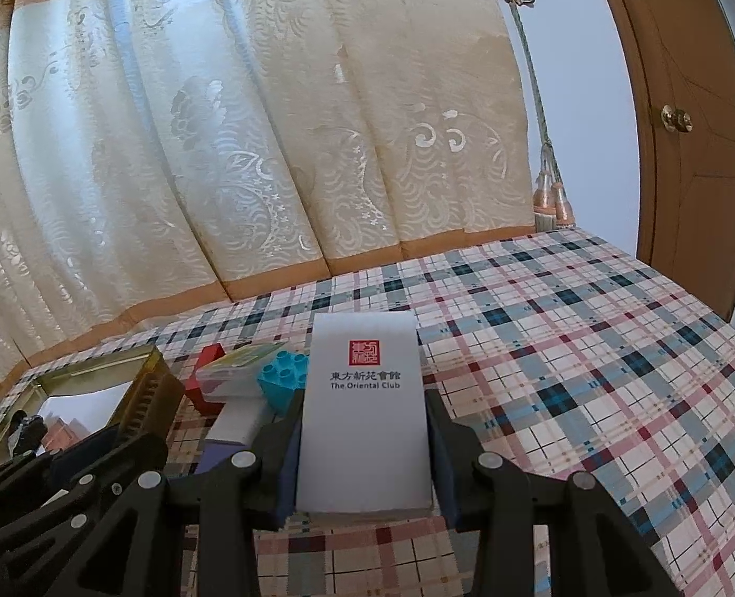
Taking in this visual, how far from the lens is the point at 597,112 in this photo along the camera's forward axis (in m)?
0.39

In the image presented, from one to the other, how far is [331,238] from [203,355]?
8.47 inches

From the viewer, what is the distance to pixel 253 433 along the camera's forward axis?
18.9cm

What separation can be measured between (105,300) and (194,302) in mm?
174

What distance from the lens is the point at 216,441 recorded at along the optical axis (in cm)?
18.3

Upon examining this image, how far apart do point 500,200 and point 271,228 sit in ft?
0.98

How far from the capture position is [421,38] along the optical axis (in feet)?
0.91

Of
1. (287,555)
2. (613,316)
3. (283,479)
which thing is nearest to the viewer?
(283,479)

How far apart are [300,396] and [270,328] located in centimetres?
24.9

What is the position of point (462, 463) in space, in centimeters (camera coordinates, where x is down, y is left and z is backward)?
(4.4, -2.6, -7.6)

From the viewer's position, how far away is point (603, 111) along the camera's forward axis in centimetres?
38.5

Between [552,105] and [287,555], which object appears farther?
[552,105]

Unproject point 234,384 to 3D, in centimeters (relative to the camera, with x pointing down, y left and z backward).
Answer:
(5.9, 9.2, -20.6)

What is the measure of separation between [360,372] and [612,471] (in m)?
0.16

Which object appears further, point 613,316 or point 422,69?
point 422,69

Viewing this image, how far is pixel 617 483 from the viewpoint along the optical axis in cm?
11.4

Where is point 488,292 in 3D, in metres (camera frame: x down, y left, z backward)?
(-0.006, -0.123, -0.315)

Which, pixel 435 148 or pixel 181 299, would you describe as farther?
pixel 181 299

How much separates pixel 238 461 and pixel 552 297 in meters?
0.30

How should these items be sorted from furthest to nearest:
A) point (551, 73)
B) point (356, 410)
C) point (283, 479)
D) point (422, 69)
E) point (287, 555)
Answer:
point (551, 73) > point (422, 69) > point (287, 555) > point (356, 410) > point (283, 479)

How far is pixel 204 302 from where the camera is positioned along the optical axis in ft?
1.39

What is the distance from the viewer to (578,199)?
450 mm

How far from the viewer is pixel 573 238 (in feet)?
1.29
